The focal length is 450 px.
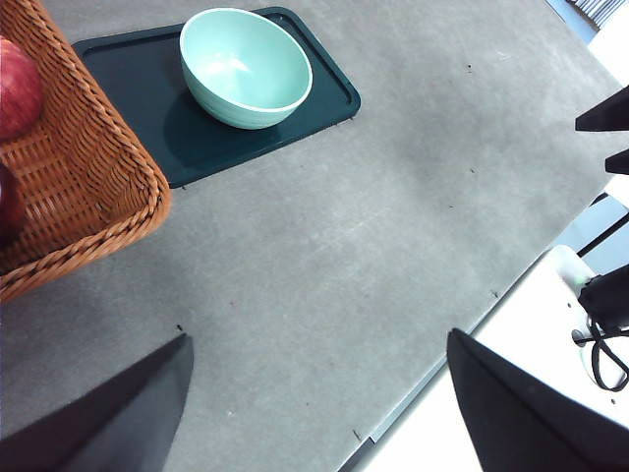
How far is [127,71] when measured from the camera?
0.412m

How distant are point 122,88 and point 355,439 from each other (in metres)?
0.358

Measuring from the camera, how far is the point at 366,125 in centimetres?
51.2

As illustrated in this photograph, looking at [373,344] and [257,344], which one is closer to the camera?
[257,344]

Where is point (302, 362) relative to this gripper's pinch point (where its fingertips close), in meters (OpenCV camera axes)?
(-0.017, 0.071, 0.234)

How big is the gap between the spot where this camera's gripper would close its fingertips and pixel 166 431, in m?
0.044

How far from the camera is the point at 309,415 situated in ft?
1.120

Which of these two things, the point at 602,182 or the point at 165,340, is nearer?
the point at 165,340

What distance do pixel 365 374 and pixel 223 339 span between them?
0.122m

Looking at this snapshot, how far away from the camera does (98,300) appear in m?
0.319

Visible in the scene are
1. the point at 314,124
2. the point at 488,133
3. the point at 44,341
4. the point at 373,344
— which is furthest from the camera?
the point at 488,133

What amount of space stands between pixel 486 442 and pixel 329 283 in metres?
0.301

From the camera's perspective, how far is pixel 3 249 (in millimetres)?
295

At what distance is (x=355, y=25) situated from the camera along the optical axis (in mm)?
590

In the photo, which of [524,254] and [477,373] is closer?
[477,373]

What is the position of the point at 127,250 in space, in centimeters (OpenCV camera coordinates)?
(-14.9, 1.0, 34.2)

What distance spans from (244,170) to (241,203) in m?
0.036

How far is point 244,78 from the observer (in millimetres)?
460

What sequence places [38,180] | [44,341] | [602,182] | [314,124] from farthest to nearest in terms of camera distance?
[602,182] → [314,124] → [38,180] → [44,341]

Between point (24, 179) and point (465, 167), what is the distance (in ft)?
1.489

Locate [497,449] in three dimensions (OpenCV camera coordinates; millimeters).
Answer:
(37, 45, 95)

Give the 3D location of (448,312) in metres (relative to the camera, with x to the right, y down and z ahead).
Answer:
(0.124, 0.074, 0.438)

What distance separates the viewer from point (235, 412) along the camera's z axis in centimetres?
32.2

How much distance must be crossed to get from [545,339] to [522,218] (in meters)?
0.151

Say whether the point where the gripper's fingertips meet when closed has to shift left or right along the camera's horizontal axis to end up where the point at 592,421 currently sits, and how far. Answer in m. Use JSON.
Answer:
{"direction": "right", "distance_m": 0.045}

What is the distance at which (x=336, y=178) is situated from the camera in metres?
0.458

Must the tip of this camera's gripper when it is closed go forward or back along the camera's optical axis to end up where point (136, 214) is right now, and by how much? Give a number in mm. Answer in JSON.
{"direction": "forward", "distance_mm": 169}
